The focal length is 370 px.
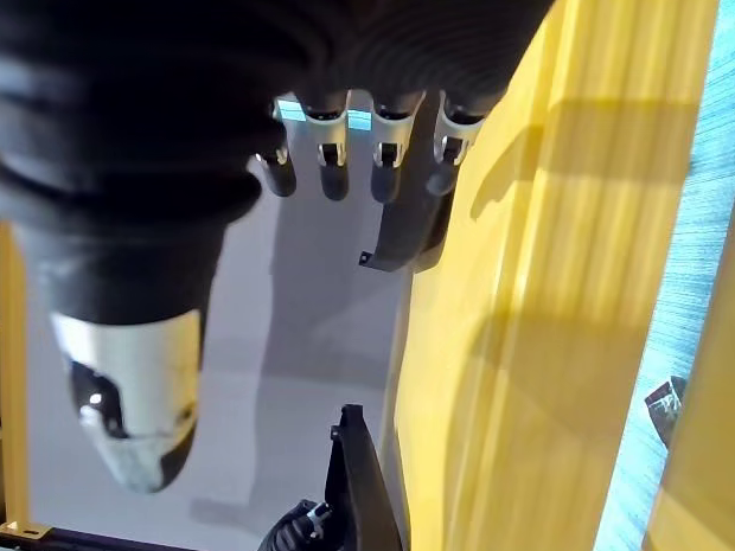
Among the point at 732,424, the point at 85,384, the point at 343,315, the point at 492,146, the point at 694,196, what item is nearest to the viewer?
the point at 85,384

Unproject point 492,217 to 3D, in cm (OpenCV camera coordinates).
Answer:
(6.0, -2.8, 18.7)

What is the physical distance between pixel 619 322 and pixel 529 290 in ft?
0.130

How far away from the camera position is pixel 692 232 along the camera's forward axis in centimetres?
14.4

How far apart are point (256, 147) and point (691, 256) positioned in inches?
6.17

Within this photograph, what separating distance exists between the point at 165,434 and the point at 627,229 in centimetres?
17.8

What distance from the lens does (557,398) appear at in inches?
6.58

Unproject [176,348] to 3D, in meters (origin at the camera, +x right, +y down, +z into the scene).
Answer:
(-0.033, 0.013, 0.063)

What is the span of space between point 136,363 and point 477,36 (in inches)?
3.46

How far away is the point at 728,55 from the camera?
0.454 feet

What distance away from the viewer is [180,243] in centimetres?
5.4

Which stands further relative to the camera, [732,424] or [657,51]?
[657,51]

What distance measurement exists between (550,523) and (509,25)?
19.3 cm

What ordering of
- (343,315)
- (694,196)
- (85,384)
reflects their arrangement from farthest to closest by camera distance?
(343,315) > (694,196) > (85,384)

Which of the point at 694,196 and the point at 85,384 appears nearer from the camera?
the point at 85,384

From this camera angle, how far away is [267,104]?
0.212 feet

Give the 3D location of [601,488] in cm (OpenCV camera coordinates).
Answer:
(10.4, 9.6, 17.0)

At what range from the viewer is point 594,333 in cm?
16.5

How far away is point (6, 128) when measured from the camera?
4.8 cm

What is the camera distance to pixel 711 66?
0.147m

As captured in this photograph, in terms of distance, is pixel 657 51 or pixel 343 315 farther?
pixel 343 315

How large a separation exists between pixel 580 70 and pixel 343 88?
0.380 ft

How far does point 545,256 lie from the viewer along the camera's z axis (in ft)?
0.532
